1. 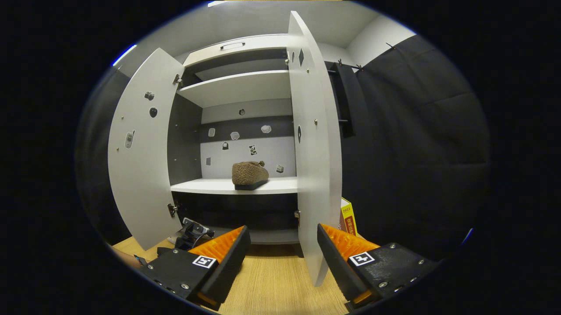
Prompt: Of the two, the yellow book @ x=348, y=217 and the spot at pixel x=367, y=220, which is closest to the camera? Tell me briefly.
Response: That would be the yellow book @ x=348, y=217.

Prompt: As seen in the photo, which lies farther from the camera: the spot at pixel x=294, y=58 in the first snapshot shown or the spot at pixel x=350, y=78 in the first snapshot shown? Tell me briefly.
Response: The farther one is the spot at pixel x=350, y=78 in the first snapshot shown.

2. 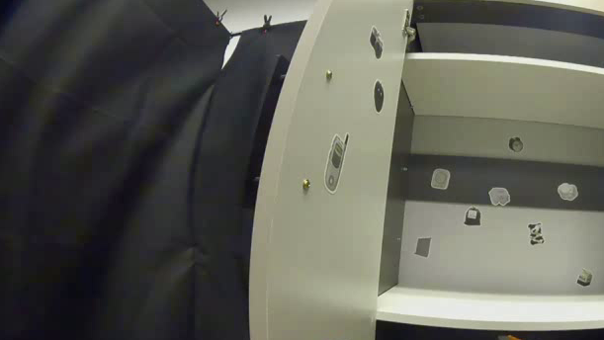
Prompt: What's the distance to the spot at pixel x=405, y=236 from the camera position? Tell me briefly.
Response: Approximately 74.3 centimetres.

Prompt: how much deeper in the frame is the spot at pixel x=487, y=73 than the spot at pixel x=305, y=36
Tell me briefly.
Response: That's about 26.9 centimetres.

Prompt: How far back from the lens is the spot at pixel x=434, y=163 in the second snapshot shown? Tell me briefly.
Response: Around 74.6 centimetres.

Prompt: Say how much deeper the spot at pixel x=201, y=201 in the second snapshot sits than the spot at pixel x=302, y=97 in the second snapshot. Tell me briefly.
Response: The spot at pixel x=201, y=201 in the second snapshot sits 83.6 centimetres further back.

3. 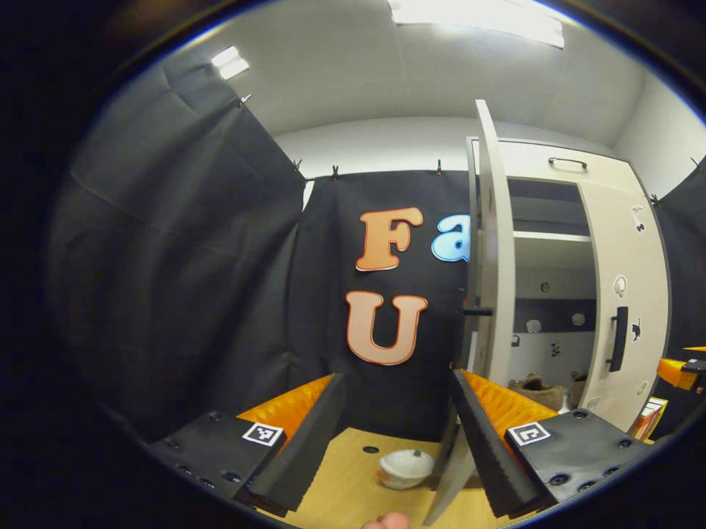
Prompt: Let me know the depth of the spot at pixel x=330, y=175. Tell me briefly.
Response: Close to 118.5 centimetres.

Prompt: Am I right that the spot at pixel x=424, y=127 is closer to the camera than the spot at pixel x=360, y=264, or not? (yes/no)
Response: No.

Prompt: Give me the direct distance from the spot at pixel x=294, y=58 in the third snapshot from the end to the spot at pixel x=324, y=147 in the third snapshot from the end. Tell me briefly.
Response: About 28.8 centimetres apart.

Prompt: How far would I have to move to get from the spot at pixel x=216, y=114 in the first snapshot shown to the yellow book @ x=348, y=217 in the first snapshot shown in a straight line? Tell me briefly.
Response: Estimated: 81.9 centimetres.

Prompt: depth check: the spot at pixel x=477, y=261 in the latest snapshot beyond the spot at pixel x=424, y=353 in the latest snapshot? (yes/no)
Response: No.

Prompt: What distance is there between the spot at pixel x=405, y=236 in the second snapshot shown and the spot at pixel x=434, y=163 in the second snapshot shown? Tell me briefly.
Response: About 22.5 centimetres apart.

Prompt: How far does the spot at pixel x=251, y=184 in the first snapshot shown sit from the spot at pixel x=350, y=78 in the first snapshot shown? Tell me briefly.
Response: 107.8 centimetres or so.

